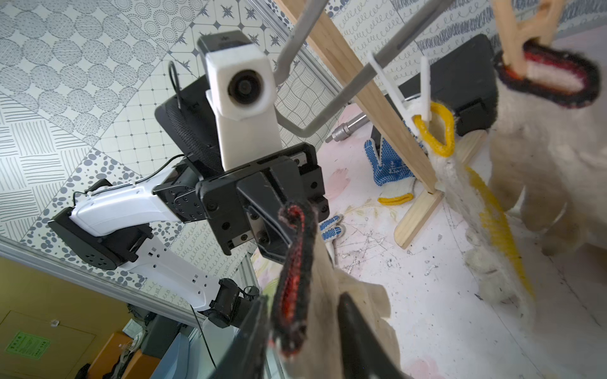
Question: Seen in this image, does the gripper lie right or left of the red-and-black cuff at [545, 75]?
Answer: left

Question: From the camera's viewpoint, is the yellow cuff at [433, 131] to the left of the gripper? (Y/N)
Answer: N

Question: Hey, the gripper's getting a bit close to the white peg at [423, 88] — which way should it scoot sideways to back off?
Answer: left

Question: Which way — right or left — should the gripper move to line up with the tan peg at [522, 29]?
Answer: right

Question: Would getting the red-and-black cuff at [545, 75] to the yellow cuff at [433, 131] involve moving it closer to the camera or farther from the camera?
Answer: farther

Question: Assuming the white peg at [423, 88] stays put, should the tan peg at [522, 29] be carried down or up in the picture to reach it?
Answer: down

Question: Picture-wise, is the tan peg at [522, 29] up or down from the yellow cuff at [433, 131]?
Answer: up

